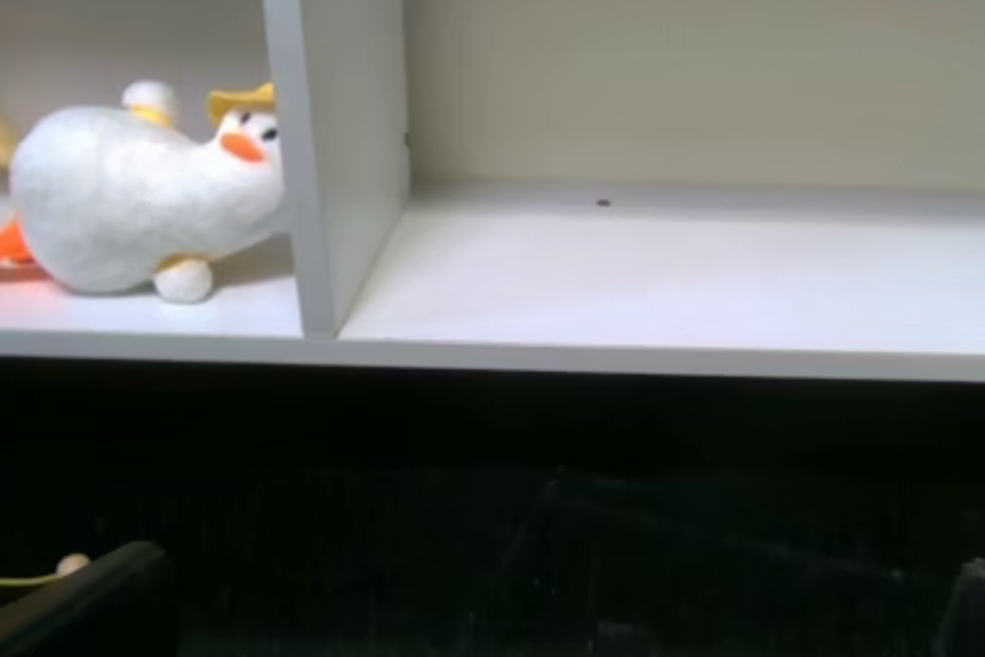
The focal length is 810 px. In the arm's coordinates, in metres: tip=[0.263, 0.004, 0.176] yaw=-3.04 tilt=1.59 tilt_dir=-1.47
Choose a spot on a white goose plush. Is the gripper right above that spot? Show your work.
White goose plush: pixel (141, 203)
Spot straight below the gripper: below the picture
Error right in the picture ≈ -0.171 m
Error up in the picture ≈ 0.226 m
Picture right, in the arm's axes = (cos(yaw), sin(yaw)) = (cos(-3.04), sin(-3.04)) = (-0.995, -0.101)
Picture up, in the arm's axes = (-sin(yaw), cos(yaw)) = (0.101, -0.995)
Move = error right · picture right + error up · picture up = -0.171 · (-0.995, -0.101) + 0.226 · (0.101, -0.995) = (0.193, -0.208) m
New position = tip + move = (0.263, 0.004) + (0.193, -0.208) = (0.456, -0.204) m
Length of the move = √(0.193² + (-0.208)²) = 0.284 m
Lined up (within 0.02 m)? 0.284 ≥ 0.02, so no
